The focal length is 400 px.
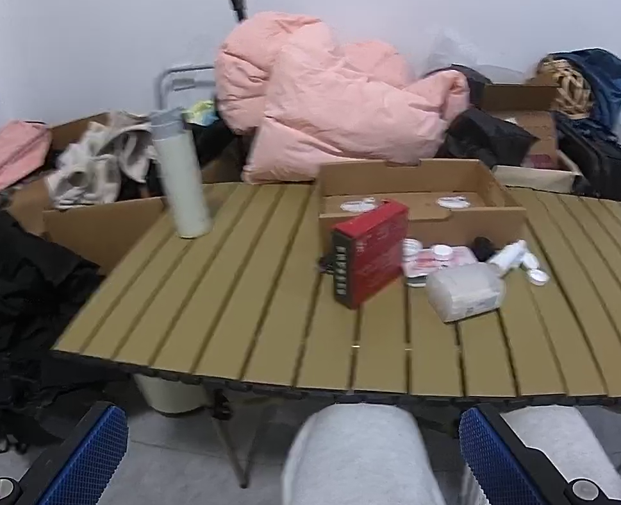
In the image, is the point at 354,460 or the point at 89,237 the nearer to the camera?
the point at 354,460

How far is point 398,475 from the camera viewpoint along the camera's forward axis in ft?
0.96

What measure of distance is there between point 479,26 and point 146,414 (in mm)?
1484

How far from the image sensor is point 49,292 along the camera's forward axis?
0.72 m

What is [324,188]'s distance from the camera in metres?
0.73

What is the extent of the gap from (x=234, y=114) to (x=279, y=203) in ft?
1.09

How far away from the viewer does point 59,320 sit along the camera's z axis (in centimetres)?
75.2

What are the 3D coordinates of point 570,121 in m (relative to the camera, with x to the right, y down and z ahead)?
(0.794, -0.419, 0.974)

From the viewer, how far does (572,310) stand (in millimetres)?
438

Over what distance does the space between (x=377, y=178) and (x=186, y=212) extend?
1.147 ft

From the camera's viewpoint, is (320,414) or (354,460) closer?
(354,460)

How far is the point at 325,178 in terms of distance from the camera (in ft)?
2.38

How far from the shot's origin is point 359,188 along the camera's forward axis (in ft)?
2.40

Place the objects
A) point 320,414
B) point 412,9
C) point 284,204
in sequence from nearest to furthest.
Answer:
1. point 320,414
2. point 284,204
3. point 412,9

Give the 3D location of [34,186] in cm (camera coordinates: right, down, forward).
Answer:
(-91.2, -24.5, 107.5)

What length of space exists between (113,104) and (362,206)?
3.696 ft

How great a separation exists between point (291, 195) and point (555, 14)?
108.9cm

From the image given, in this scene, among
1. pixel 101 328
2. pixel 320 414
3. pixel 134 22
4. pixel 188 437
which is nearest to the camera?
pixel 320 414

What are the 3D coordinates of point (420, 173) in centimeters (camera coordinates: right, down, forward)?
(20.7, -15.1, 71.6)

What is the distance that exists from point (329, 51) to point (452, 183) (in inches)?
15.19

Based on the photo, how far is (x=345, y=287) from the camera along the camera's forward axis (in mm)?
461

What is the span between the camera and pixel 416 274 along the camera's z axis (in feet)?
1.63
